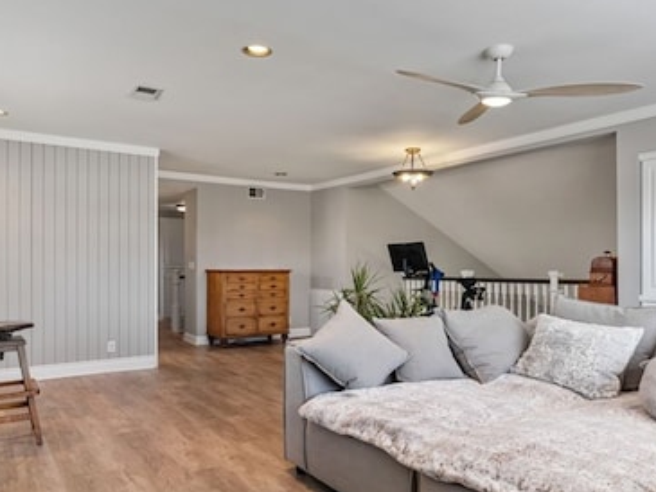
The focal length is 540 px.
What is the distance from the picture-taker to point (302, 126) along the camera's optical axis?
498 centimetres

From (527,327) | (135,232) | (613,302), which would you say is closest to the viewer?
(527,327)

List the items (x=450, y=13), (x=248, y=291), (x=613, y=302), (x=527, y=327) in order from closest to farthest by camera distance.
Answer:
(x=450, y=13), (x=527, y=327), (x=613, y=302), (x=248, y=291)

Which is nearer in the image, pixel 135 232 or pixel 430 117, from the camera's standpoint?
pixel 430 117

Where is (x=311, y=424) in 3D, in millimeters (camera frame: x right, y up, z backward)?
(-84, -940, -2818)

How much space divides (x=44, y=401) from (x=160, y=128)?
2607 millimetres

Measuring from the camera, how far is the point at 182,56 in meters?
3.32

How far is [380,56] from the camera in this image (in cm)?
327

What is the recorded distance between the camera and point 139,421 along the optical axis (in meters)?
4.01

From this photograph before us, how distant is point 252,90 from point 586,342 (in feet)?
9.06

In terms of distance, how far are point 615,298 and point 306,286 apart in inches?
192

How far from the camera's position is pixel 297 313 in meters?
8.44

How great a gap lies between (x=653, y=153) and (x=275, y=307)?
16.8ft

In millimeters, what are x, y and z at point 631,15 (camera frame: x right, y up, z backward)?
(1535, 1165, -2735)

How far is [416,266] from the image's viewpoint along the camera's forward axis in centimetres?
651

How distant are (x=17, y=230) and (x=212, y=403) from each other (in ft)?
8.71

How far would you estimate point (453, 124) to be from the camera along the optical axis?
15.9 feet

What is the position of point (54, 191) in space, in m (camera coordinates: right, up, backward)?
(-2.76, 0.55, -5.50)

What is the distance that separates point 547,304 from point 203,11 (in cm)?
442

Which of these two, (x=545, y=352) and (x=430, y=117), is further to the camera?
(x=430, y=117)

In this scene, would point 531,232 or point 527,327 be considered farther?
point 531,232

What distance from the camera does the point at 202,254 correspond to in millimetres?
7638

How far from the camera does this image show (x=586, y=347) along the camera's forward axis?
2.84 metres
